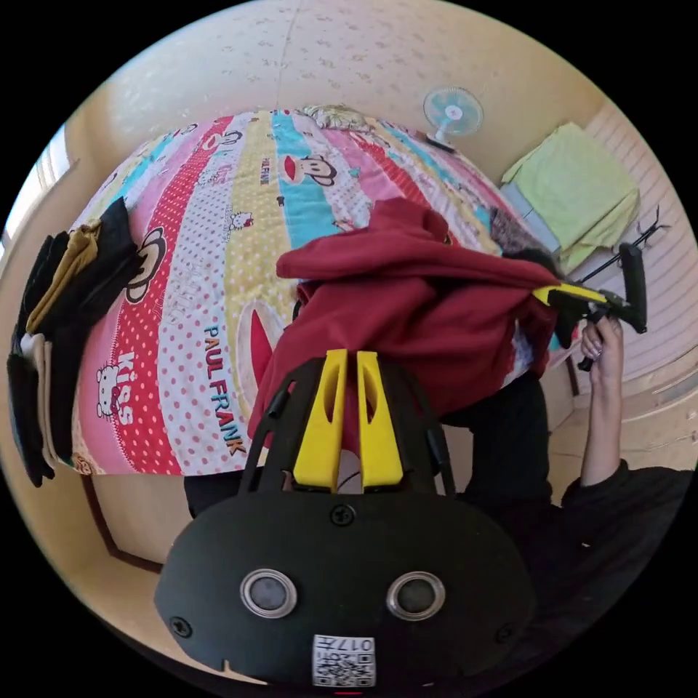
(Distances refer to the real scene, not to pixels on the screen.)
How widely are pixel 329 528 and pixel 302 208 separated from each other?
55.7cm

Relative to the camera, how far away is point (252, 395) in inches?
10.47

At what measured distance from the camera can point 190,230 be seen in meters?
0.322

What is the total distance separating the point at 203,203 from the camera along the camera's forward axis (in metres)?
0.349

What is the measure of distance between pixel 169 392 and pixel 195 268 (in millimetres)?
228

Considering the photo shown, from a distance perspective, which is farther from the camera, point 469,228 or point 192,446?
point 469,228

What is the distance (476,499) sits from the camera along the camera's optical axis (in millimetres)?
395

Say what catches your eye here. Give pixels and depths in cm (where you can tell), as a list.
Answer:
- bed (218,241): 32.5 cm
- red thermal shirt (406,305)

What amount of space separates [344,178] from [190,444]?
0.765m

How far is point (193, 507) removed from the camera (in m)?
0.219

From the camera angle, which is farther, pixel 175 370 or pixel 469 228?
pixel 469 228

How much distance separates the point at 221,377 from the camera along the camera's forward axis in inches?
10.19

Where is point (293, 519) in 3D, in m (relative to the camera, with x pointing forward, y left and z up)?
(0.044, 0.016, -0.045)

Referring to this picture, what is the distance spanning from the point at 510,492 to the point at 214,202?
1.017m

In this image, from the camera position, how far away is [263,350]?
28.8 centimetres

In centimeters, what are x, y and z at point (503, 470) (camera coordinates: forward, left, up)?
(38.3, -38.5, -29.0)

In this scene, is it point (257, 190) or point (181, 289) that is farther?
point (257, 190)

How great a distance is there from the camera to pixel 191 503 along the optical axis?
22.0 centimetres
